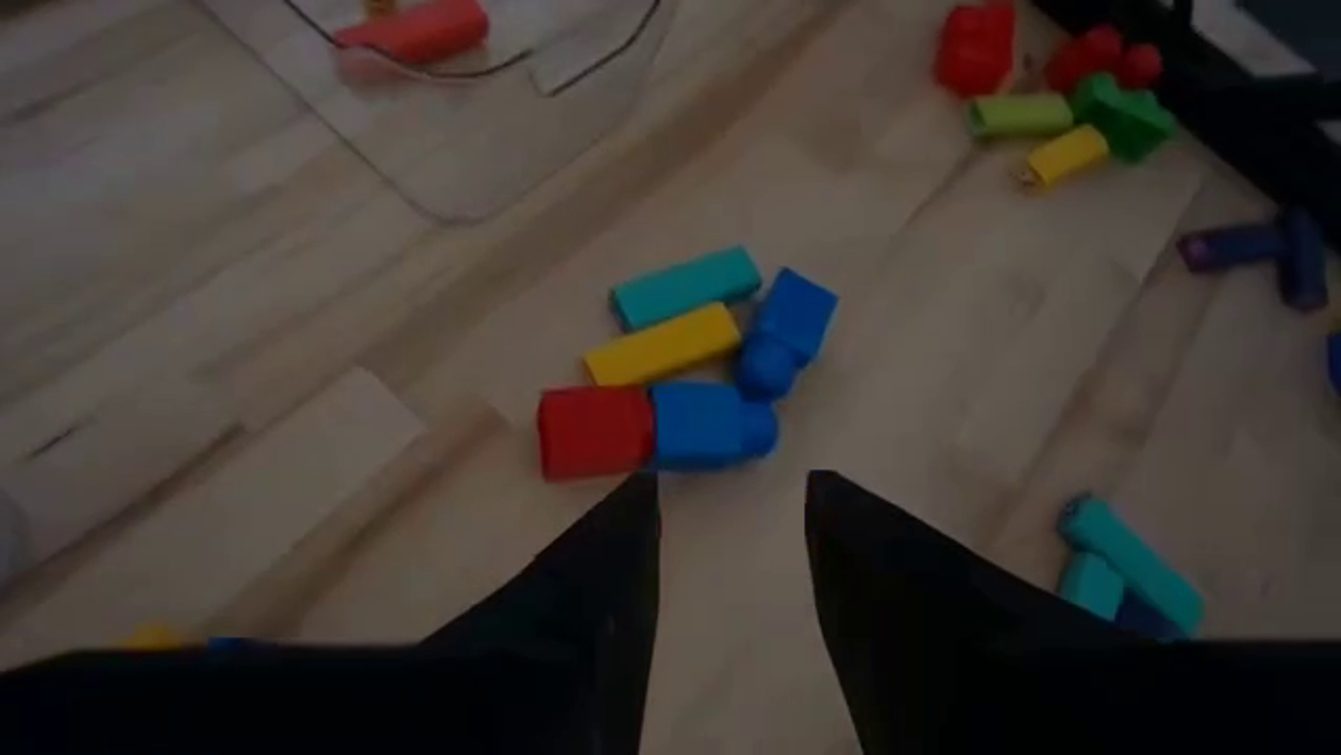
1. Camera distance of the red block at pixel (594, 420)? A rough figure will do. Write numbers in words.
two hundred seventy-nine millimetres
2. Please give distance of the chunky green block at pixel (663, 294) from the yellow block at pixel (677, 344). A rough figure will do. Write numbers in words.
twenty-eight millimetres
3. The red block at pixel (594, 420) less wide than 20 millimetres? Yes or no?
no
